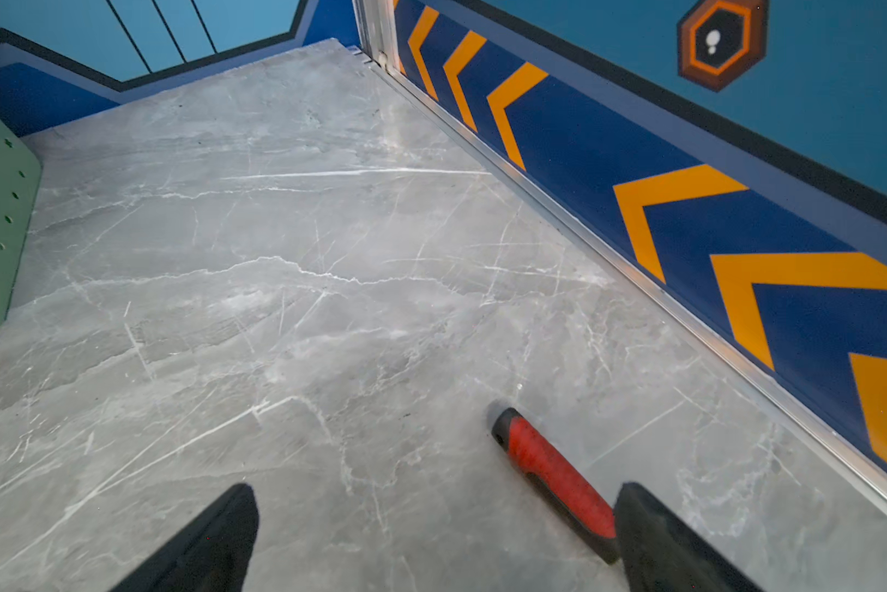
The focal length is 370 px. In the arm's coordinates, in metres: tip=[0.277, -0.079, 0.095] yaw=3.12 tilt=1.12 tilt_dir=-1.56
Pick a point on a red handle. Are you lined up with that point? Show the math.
Red handle: pixel (556, 480)
Going straight down, the gripper lands at: (442, 539)
Error right in the image ≈ 0.051 m
Error up in the image ≈ 0.017 m
Image right, in the arm's axes = (cos(yaw), sin(yaw)) = (cos(3.12), sin(3.12)) = (-1.000, 0.022)
Image up, in the arm's axes = (-sin(yaw), cos(yaw)) = (-0.022, -1.000)
Move = error right * image right + error up * image up = 0.051 * (-1.000, 0.022) + 0.017 * (-0.022, -1.000) = (-0.051, -0.016) m
Target = tip + move = (0.277, -0.079) + (-0.051, -0.016) = (0.226, -0.095) m
Length of the move = sqrt((-0.051)^2 + (-0.016)^2) = 0.053 m
Lined up (within 0.02 m)? 0.053 >= 0.02, so no
